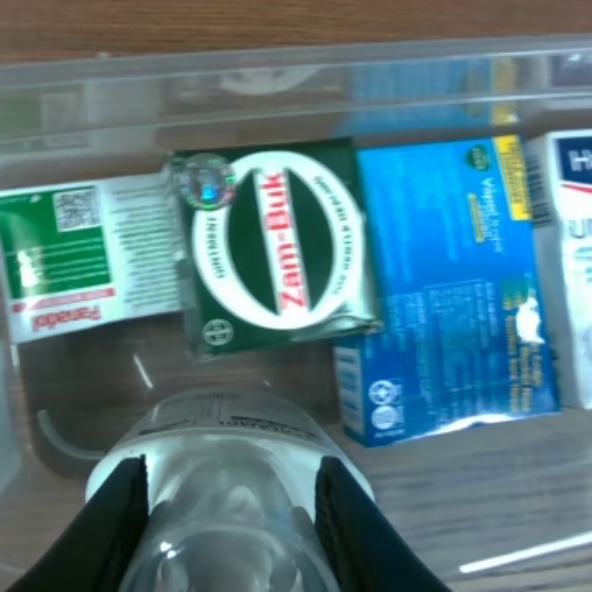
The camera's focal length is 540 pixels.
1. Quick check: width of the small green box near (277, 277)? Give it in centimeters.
My estimate is 6.0 centimeters.
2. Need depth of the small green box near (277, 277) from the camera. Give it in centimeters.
Roughly 16.8 centimeters.
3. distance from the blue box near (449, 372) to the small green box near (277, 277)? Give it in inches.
Approximately 3.2 inches.
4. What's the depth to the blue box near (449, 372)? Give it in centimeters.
It's roughly 19.9 centimeters from the lens.
